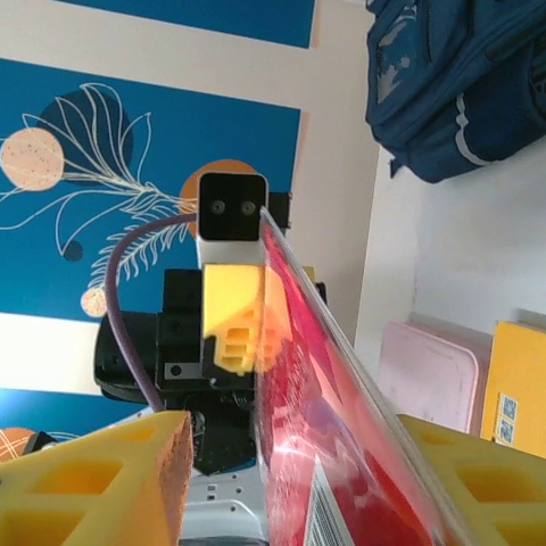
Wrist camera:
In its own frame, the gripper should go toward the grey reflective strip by 15 cm to the right and 2 cm up.
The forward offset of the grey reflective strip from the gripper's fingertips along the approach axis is 34 cm.
